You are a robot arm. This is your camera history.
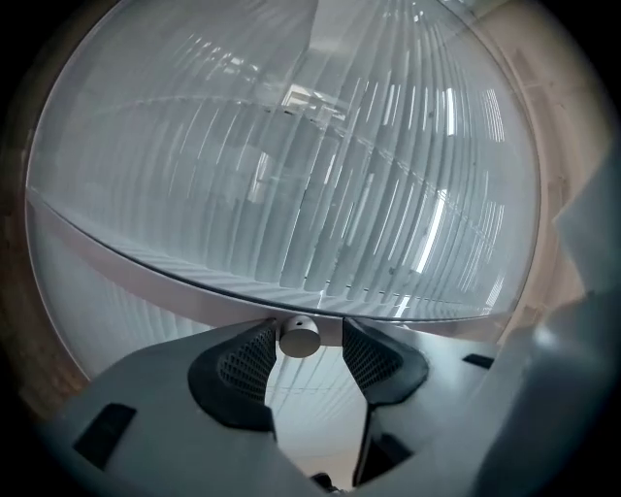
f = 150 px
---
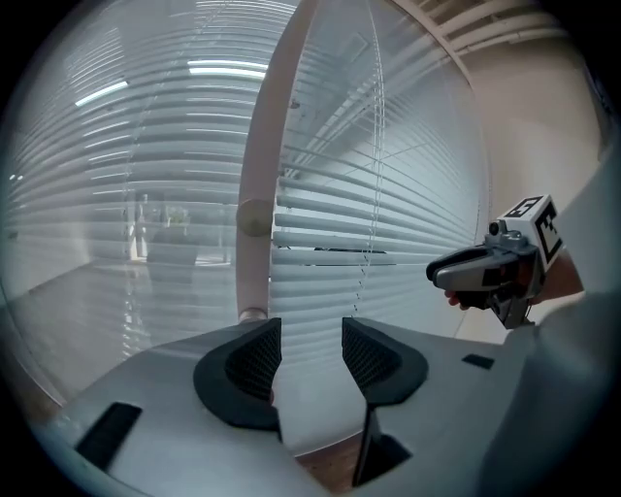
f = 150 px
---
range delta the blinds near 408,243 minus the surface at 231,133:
149 mm.
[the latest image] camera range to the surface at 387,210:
246 mm.
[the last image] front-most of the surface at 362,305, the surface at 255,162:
The surface at 255,162.
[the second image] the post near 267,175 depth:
119 mm.
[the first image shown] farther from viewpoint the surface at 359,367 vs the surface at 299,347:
The surface at 299,347.
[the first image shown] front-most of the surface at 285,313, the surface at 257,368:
The surface at 257,368.
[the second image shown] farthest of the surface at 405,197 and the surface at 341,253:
The surface at 405,197.
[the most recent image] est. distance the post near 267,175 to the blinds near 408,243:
304 mm.
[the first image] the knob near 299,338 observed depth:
90 mm.
